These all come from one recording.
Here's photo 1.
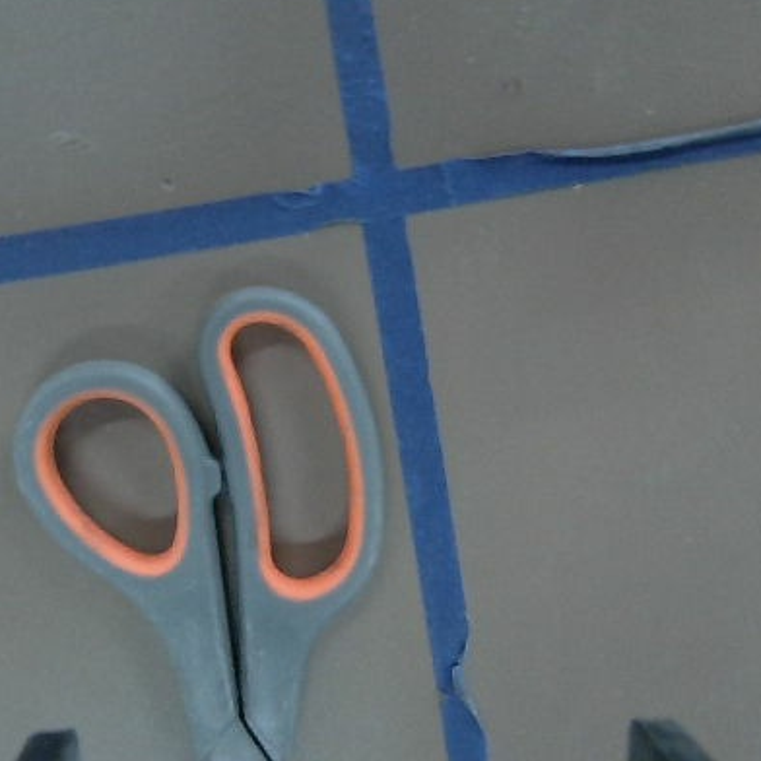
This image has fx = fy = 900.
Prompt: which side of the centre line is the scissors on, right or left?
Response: Left

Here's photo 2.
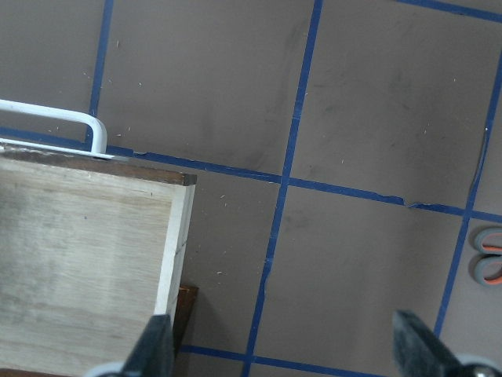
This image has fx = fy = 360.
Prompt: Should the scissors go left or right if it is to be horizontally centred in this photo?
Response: Left

